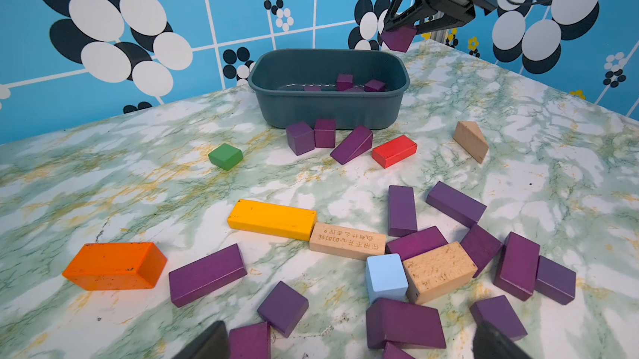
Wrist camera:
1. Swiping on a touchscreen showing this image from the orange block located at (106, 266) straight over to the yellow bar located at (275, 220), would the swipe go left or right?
Right
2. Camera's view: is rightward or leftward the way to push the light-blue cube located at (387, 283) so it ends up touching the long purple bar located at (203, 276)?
Leftward
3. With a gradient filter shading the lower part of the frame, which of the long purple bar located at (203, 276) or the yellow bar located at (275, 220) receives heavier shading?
The long purple bar
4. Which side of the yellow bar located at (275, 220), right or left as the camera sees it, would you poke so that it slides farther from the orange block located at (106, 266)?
Left
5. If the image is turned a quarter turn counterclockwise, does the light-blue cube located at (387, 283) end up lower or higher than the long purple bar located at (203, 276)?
Higher
